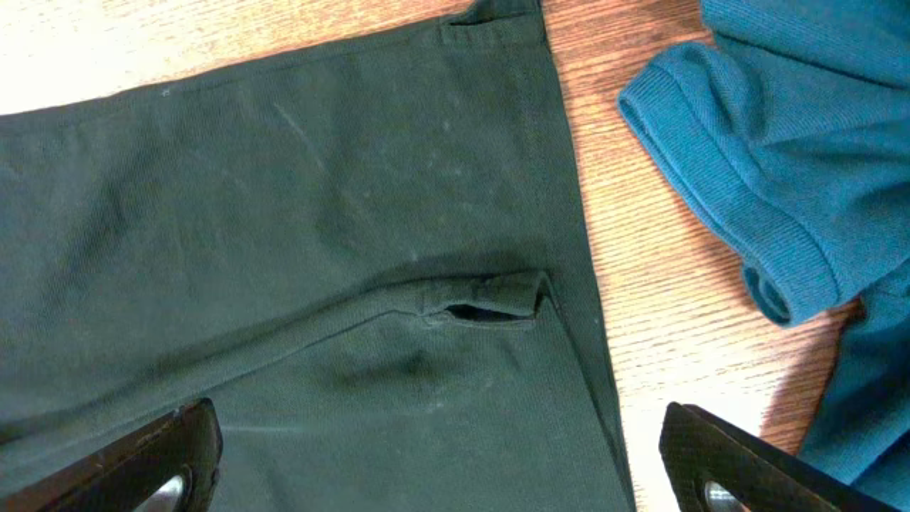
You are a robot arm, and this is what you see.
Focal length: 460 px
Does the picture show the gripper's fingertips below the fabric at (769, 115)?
Yes.
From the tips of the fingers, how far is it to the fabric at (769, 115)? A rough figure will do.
Approx. 173 mm.
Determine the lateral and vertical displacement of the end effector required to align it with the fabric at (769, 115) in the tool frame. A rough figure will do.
Right: 123 mm, up: 46 mm.
